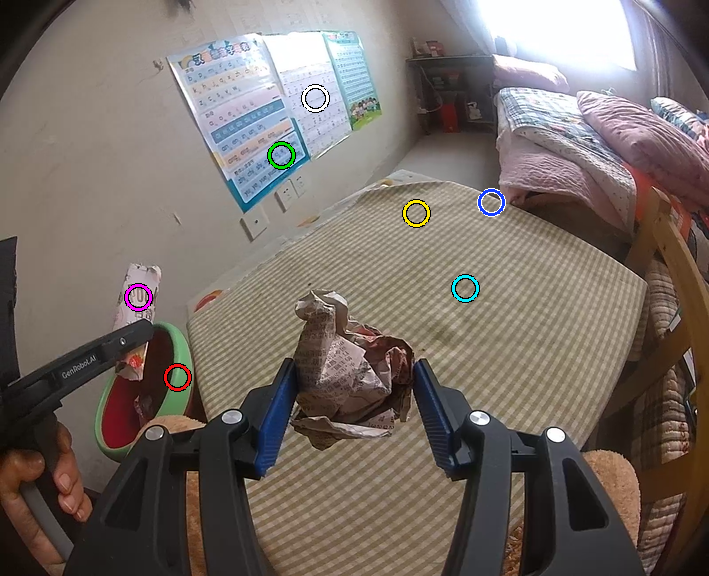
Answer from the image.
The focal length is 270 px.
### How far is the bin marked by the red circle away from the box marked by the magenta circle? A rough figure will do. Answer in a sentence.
The estimated distance from the box marked by the magenta circle to the bin marked by the red circle is 17 centimeters.

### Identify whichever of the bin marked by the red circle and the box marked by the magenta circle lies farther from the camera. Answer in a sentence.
Depth comparison of the bin marked by the red circle and the box marked by the magenta circle: the farther is the bin.

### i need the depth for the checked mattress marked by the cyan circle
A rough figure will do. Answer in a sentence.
The image puts the checked mattress marked by the cyan circle at a depth of 30 centimeters.

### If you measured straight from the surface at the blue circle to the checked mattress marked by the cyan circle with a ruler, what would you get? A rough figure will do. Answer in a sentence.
In the real scene, the surface at the blue circle and the checked mattress marked by the cyan circle are separated by 20 centimeters, point to point.

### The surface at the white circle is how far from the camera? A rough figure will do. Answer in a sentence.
The surface at the white circle appears at a camera distance of 90 centimeters.

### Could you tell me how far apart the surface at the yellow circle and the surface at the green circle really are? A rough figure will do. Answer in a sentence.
The surface at the yellow circle and the surface at the green circle are 67 centimeters apart.

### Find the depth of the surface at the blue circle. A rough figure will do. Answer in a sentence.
Looking through the camera, the surface at the blue circle is about 39 centimeters away.

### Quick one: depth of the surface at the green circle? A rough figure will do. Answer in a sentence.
The surface at the green circle lies at roughly 84 centimeters from the camera.

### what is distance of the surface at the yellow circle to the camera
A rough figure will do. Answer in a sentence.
From the viewpoint of this photo, the surface at the yellow circle is 42 centimeters away.

